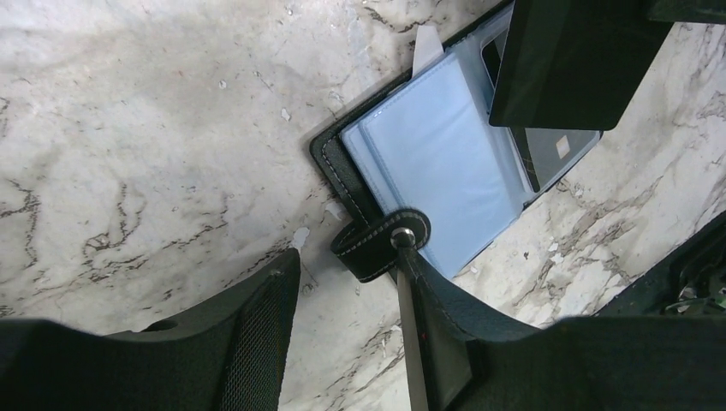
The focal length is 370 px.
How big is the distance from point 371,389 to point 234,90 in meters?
0.162

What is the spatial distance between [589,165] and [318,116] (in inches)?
7.11

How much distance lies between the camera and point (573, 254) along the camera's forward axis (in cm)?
24.9

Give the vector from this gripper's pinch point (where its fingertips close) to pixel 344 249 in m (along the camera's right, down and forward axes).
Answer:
(-0.002, -0.002, 0.006)

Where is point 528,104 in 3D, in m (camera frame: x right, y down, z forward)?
(0.067, -0.044, 0.153)

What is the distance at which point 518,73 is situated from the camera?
145 millimetres

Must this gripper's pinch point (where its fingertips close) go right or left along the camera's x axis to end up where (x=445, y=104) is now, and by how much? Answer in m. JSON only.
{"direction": "right", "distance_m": 0.041}

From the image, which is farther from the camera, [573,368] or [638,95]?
[638,95]

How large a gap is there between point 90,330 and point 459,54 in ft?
0.575

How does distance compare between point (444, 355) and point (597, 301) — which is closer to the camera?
point (444, 355)

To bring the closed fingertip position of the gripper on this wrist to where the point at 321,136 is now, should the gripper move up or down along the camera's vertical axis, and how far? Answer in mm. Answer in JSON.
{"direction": "up", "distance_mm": 47}

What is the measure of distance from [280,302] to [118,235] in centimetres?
6.2

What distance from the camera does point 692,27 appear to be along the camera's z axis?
0.790 ft

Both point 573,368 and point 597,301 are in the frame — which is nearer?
point 573,368

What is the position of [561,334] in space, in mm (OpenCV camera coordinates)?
(19, 12, 36)

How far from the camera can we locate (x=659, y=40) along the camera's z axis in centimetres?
13.1

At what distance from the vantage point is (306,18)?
0.435 feet

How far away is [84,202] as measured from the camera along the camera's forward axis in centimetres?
11.7

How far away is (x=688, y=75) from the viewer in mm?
254

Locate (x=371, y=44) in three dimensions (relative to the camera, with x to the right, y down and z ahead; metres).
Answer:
(0.002, -0.066, 0.146)

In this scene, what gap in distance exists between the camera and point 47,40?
103 millimetres

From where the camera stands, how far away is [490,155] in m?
0.176

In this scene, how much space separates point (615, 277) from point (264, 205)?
27.7cm

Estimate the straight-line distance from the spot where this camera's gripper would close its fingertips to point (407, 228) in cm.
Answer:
2.7

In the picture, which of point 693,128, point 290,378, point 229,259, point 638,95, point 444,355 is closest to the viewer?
point 444,355

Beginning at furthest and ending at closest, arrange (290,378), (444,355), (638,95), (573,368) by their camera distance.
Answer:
(638,95) > (290,378) > (444,355) > (573,368)

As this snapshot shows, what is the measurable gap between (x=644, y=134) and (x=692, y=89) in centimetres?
5.6
